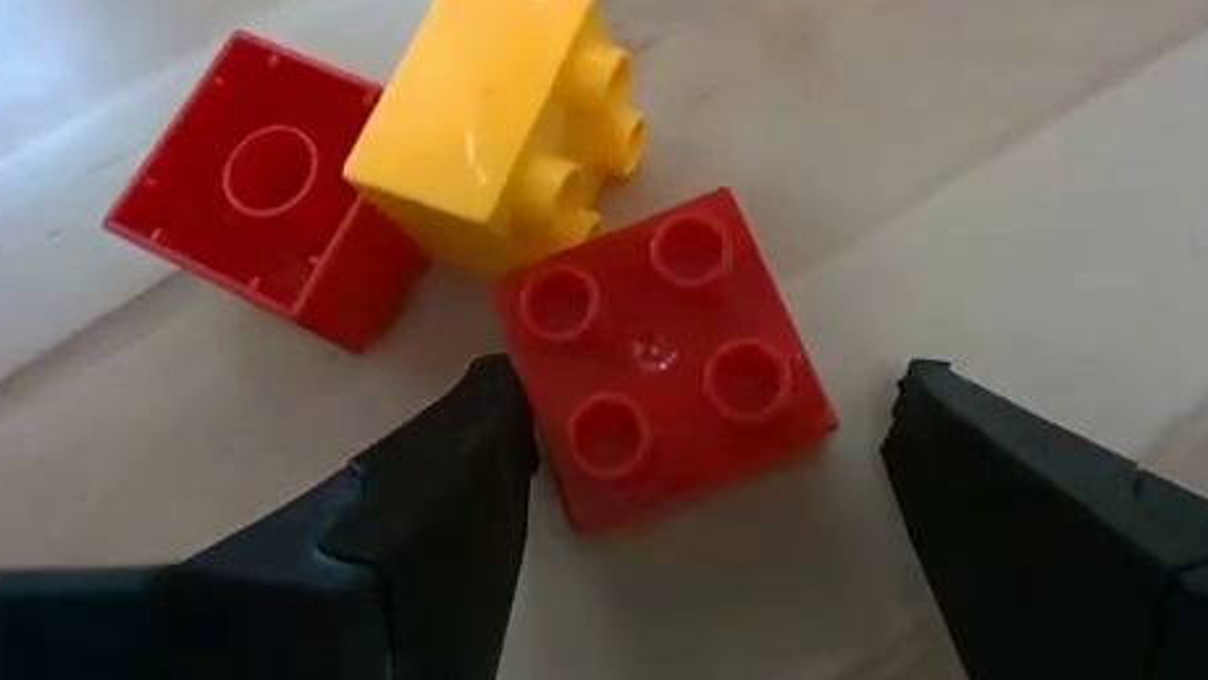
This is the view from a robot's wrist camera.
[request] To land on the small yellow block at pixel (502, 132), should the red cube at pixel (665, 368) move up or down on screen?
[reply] up
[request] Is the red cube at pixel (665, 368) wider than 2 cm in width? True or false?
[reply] true
